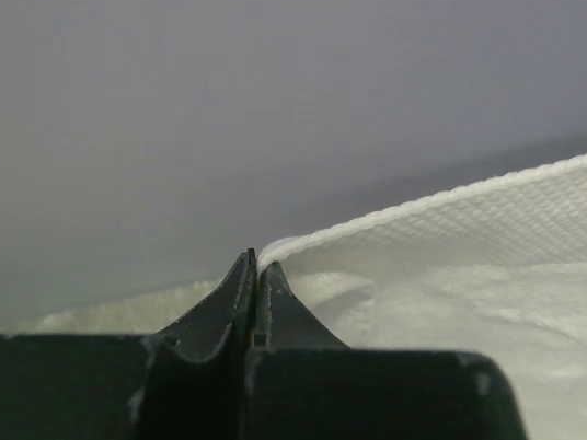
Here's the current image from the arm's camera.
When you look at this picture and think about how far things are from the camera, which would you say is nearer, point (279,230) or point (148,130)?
point (148,130)
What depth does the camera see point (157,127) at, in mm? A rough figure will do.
about 246 mm
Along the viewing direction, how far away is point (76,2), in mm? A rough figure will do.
about 169 mm
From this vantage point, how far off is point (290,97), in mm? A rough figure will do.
about 256 mm
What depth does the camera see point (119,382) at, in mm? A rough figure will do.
about 32 mm
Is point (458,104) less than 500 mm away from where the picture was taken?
yep
